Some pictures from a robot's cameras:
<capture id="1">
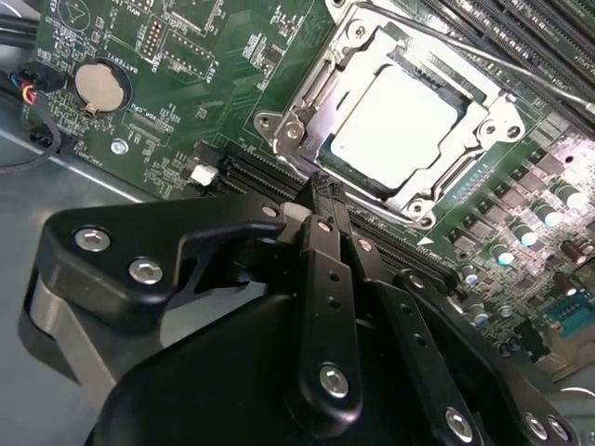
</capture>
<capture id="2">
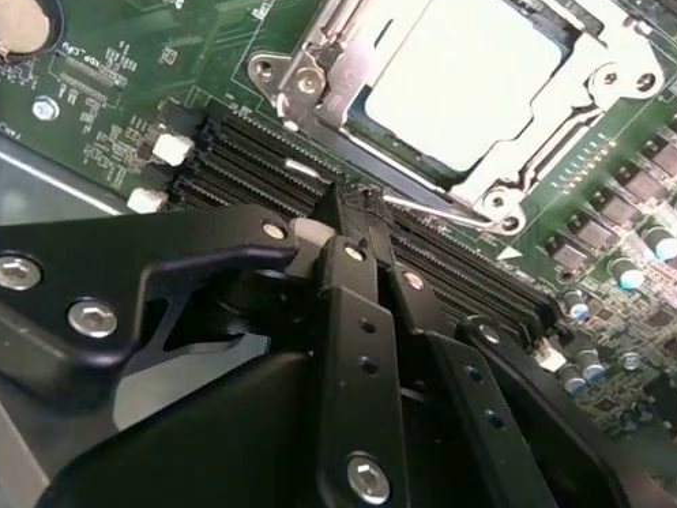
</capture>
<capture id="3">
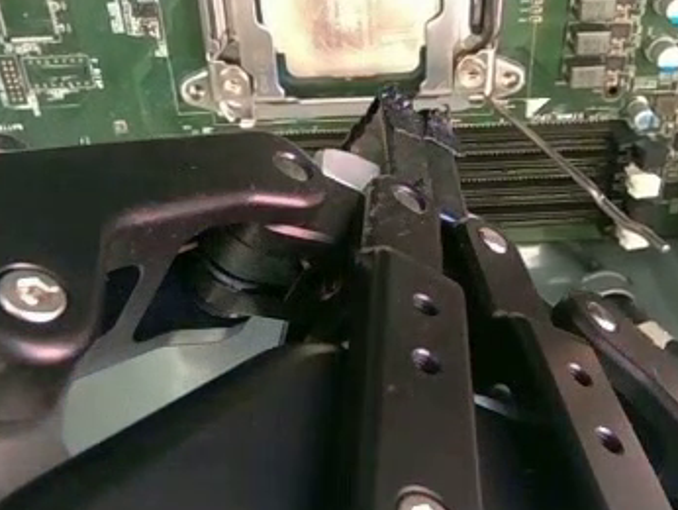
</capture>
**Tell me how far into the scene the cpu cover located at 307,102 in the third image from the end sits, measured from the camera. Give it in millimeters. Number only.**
152

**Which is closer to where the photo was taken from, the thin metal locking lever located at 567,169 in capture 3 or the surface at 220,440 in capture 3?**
surface at 220,440 in capture 3

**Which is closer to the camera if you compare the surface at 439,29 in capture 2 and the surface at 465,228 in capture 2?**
surface at 439,29 in capture 2

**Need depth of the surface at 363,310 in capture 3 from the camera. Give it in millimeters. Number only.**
90

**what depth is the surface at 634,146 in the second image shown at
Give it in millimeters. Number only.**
167

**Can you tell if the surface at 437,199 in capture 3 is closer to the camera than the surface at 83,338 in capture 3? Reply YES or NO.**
NO

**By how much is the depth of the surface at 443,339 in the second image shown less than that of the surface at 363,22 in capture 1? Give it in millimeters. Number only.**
34

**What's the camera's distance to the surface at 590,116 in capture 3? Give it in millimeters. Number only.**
237

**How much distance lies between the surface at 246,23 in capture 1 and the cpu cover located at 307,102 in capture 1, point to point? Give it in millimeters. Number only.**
38

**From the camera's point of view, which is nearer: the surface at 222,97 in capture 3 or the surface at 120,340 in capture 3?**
surface at 120,340 in capture 3

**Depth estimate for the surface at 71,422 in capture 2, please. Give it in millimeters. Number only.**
66

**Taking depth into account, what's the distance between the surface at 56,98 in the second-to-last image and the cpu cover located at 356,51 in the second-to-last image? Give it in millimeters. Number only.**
92

